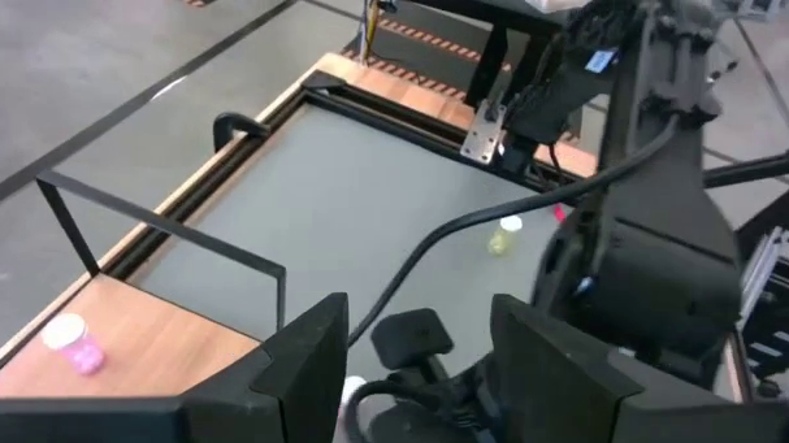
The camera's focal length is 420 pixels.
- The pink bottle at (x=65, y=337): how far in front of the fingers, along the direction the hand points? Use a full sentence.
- Along the gripper's pointing direction, the pink bottle at (x=65, y=337) lies ahead of the fingertips by 16.8 centimeters.
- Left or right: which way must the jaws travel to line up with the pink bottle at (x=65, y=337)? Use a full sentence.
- Relative to the end effector, the pink bottle at (x=65, y=337) falls on the left.
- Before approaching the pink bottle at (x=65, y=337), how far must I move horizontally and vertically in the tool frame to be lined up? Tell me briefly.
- Move 24.7 centimeters to the left and 12.0 centimeters down.
